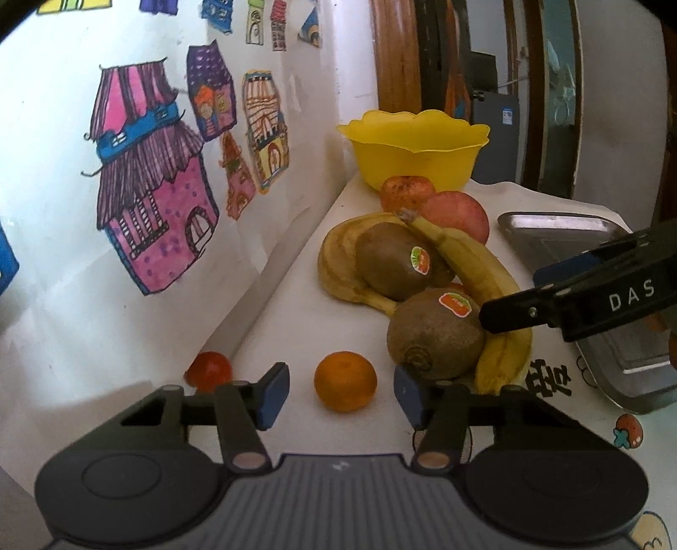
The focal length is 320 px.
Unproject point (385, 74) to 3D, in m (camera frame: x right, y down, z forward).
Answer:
(0.074, -0.366, 0.431)

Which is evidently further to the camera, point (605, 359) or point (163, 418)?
point (605, 359)

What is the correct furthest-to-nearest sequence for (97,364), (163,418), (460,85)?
(460,85)
(97,364)
(163,418)

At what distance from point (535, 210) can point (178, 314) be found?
46.2cm

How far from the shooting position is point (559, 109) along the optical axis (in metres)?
1.552

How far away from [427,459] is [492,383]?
97 mm

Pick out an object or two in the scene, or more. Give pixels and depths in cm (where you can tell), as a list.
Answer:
- cartoon strawberry (628,429)
- cherry tomato (208,369): 16.0 cm

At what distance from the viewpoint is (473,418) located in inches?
3.20

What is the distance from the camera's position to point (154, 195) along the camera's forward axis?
0.124 m

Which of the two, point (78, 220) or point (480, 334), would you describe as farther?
point (480, 334)

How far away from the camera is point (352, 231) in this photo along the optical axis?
273mm

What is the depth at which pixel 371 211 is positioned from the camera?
0.387 m

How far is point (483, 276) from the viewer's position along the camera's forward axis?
173 mm

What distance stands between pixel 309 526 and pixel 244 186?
0.677ft

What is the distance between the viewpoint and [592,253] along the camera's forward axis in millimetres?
163

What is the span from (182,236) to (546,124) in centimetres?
248.8

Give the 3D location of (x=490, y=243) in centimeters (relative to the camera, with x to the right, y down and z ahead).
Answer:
(16.1, -5.3, 31.0)

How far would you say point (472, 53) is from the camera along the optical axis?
1541 millimetres
